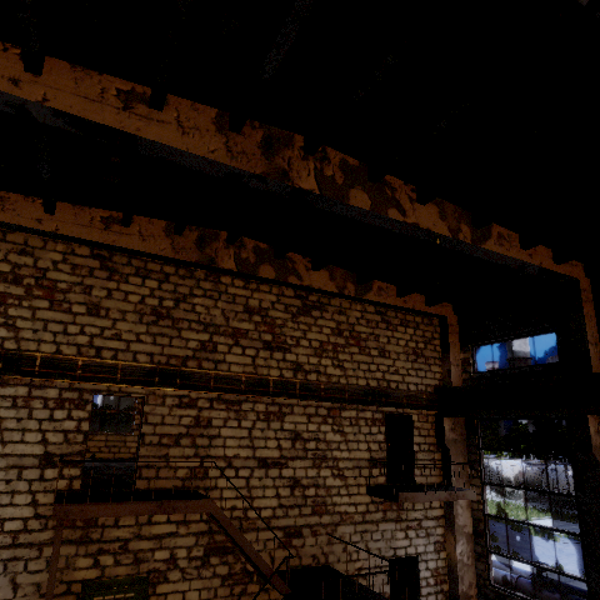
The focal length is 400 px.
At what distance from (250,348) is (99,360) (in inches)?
158

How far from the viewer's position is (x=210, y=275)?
11.3 meters

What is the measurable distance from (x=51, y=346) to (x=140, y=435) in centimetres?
295

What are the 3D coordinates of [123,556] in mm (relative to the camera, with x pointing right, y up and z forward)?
(-4011, -5834, 8277)

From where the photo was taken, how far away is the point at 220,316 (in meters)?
11.1

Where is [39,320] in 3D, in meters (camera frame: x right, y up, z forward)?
(-6.06, -0.48, 8.80)

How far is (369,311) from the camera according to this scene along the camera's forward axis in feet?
45.5

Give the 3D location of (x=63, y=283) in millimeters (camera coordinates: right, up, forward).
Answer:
(-5730, 396, 9281)

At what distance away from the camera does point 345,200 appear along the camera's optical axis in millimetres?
8041

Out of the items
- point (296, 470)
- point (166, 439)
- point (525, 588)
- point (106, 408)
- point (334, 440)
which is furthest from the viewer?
point (106, 408)

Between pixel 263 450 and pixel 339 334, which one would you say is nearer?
pixel 263 450

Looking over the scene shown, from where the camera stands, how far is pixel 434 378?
573 inches

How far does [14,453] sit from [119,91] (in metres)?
7.44

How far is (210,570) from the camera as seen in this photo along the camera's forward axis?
29.9ft

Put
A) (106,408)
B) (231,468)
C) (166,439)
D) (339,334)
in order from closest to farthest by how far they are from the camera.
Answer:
(166,439), (231,468), (339,334), (106,408)

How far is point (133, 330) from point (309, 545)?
7.54 meters

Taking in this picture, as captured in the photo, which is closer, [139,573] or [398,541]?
[139,573]

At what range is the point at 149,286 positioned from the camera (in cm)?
1032

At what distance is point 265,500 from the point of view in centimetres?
1027

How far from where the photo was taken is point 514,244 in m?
10.5

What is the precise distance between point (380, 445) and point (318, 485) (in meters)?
2.59

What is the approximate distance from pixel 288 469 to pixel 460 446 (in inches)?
255

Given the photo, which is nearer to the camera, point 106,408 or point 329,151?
point 329,151
